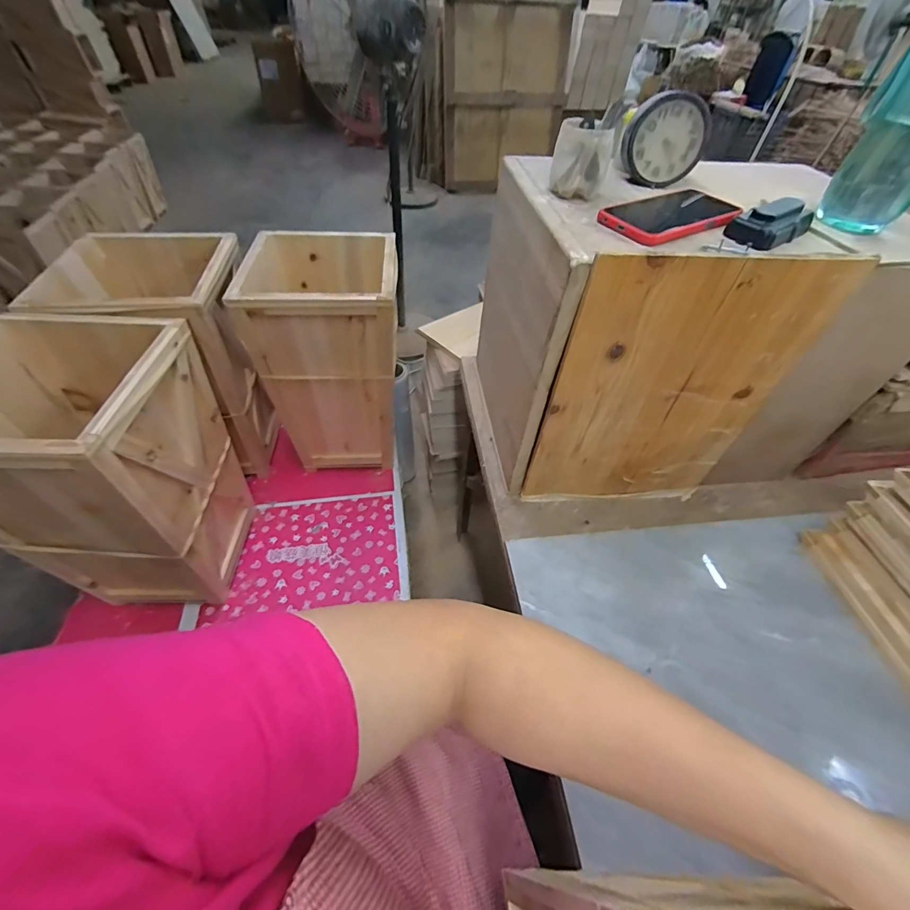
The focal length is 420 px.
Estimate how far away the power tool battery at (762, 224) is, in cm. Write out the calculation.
Opposite edges: (728, 239), (802, 201)
Physical size: about 8.9 cm
Apparent size = sqrt((802 - 728)^2 + (239 - 201)^2) = 83 px
Distance from the camera = focal length * physical size / apparent size = 420 * 8.9 / 83 = 45.0 cm
